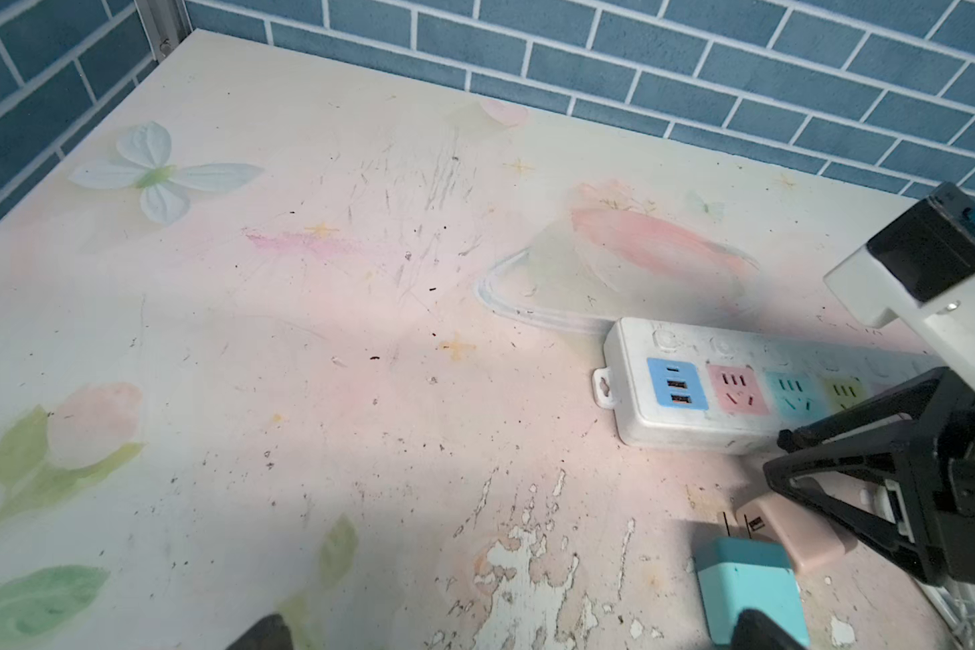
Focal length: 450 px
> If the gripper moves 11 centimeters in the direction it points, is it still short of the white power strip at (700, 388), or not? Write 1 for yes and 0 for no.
1
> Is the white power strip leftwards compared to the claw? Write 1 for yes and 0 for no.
0
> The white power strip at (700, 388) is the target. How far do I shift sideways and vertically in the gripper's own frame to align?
11.9 centimeters to the right, then 5.2 centimeters down
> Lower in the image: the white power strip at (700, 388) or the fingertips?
the fingertips
